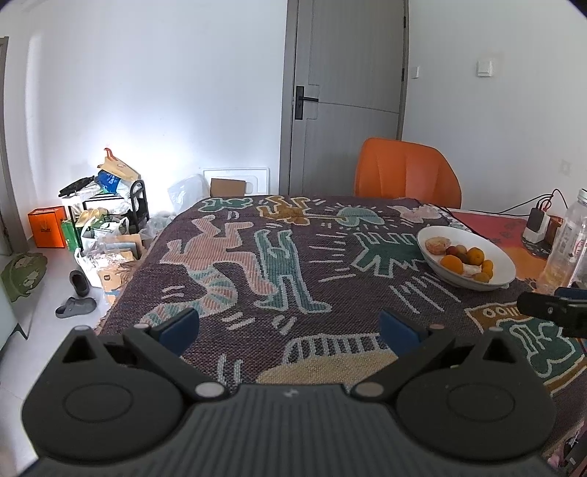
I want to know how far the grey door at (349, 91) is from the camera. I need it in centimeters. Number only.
163.3
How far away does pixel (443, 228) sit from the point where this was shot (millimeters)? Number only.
497
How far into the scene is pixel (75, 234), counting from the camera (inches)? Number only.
63.1
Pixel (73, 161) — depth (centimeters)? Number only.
158.8
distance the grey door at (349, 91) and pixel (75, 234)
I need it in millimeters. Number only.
2257
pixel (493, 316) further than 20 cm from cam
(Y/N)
Y
